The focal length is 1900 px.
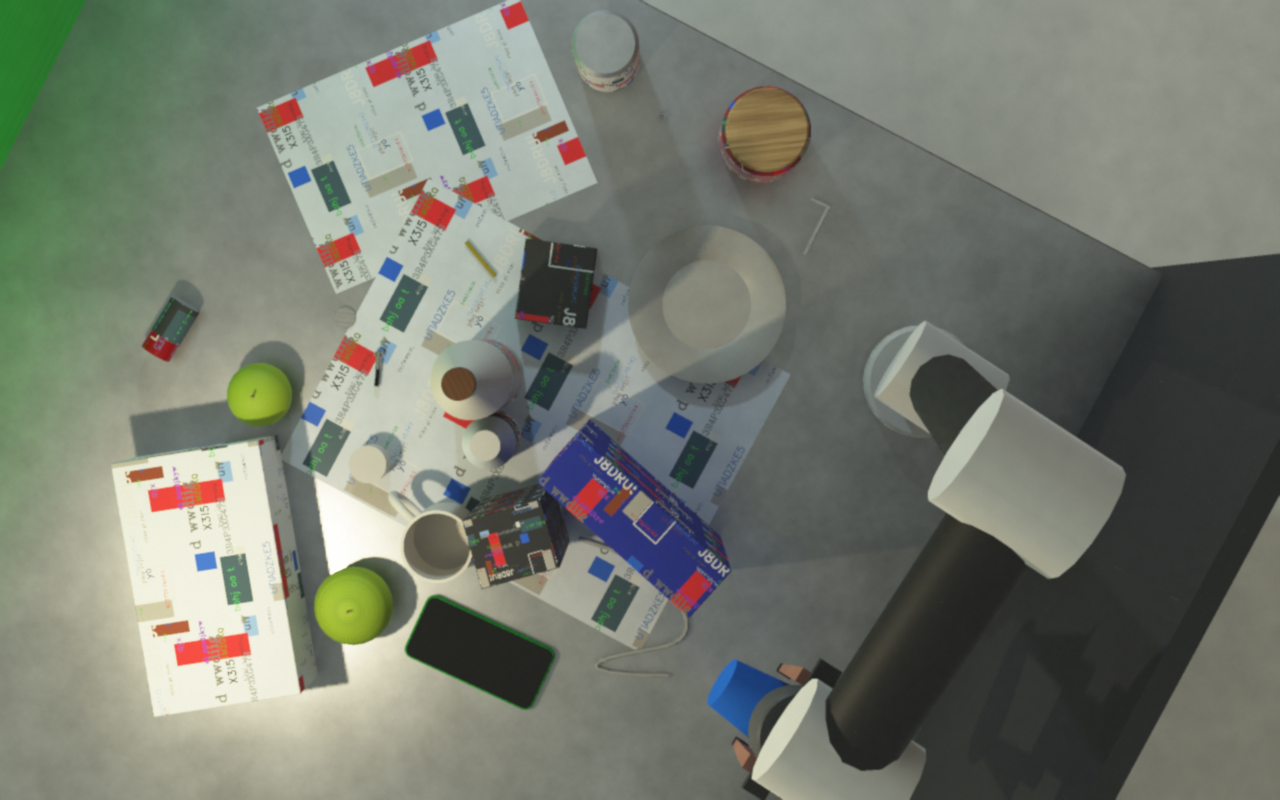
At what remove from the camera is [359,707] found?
78.92 inches

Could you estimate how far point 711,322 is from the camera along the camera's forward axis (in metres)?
1.981

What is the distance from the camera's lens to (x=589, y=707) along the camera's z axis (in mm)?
2003

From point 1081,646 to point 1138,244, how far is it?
1138 millimetres

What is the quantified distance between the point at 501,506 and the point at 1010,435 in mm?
710

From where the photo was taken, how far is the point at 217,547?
1.898 metres

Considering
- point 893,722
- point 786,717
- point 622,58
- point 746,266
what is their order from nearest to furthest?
point 893,722 < point 786,717 < point 622,58 < point 746,266

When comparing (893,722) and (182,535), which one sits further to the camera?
(182,535)

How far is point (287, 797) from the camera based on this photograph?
200.9cm

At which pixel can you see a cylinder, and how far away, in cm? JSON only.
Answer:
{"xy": [369, 463], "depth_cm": 196.2}

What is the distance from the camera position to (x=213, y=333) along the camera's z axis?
199.0 centimetres

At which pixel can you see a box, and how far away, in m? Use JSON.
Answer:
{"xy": [215, 575], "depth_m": 1.900}

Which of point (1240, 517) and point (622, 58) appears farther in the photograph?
point (622, 58)

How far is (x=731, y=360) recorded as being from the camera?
6.481 ft

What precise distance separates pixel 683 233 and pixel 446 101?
0.928ft

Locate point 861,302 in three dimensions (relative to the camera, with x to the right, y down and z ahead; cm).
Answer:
(23.1, -10.2, 198.3)

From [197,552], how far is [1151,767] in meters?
1.421

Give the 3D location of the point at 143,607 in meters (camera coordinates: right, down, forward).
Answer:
(-0.497, 0.208, 1.901)

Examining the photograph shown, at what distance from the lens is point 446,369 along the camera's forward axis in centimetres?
176.5
